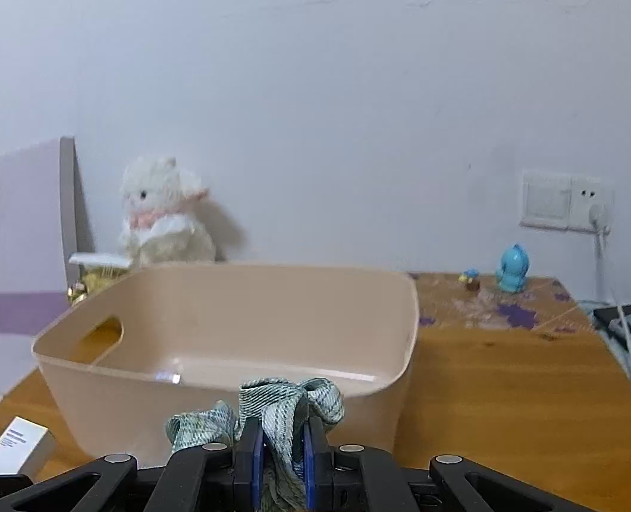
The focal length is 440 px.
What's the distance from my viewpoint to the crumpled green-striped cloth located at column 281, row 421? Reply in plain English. About 12.0 cm from the camera.
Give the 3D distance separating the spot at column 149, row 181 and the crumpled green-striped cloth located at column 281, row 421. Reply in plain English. Roughly 60.4 cm in a straight line.
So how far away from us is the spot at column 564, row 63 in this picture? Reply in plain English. It's about 57.9 cm away.
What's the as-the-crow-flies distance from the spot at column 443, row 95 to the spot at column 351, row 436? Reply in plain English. Around 55.8 cm, point to point.
